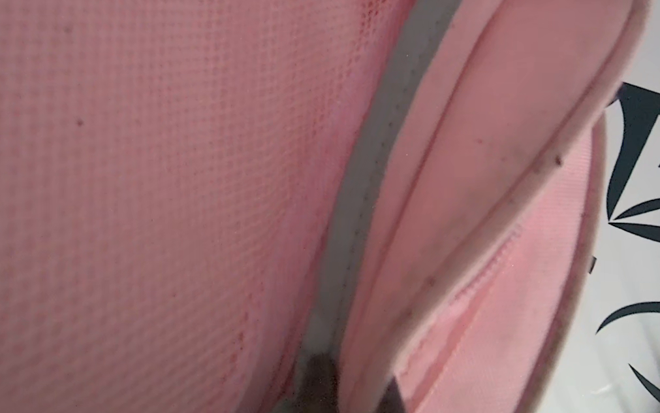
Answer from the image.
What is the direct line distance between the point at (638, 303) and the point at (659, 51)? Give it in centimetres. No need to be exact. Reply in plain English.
In the real scene, the point at (638, 303) and the point at (659, 51) are separated by 29cm, point to point.
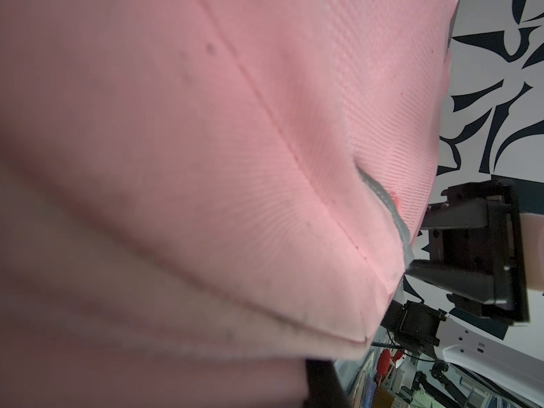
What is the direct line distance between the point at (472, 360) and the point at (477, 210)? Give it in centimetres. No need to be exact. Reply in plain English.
In the real scene, the point at (472, 360) and the point at (477, 210) are separated by 39cm, point to point.
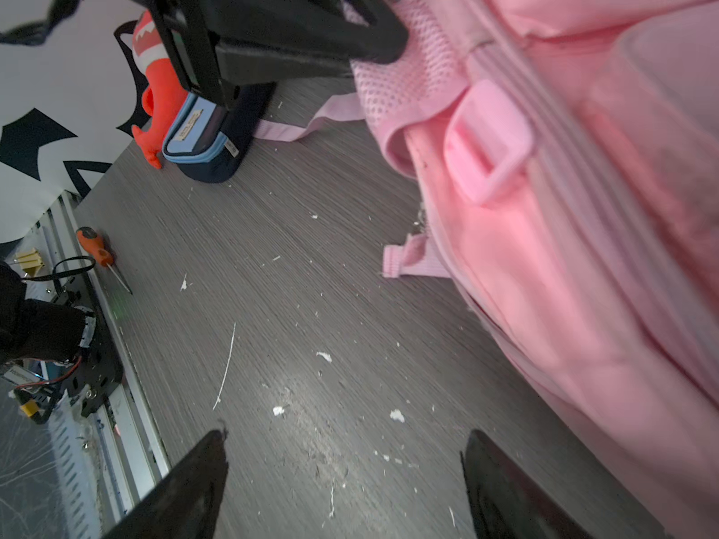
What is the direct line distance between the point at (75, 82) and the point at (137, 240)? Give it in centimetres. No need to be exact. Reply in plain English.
In the real scene, the point at (75, 82) and the point at (137, 240) are separated by 29cm, point to point.
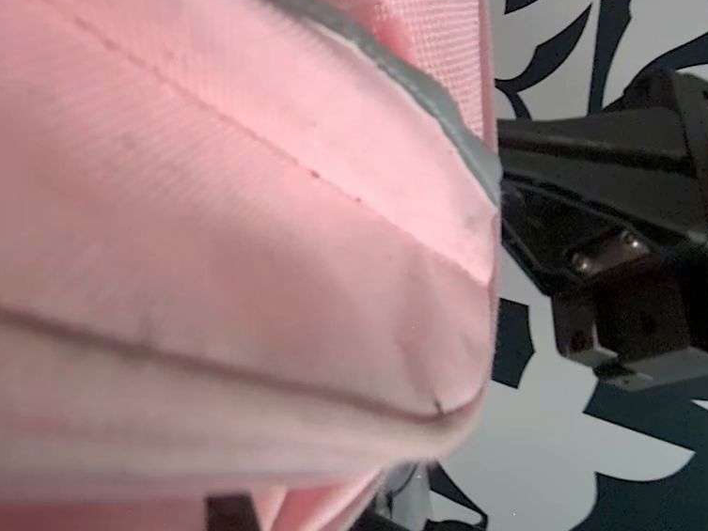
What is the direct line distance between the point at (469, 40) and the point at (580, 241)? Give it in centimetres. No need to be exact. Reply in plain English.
In the real scene, the point at (469, 40) and the point at (580, 241) are separated by 11cm, point to point.
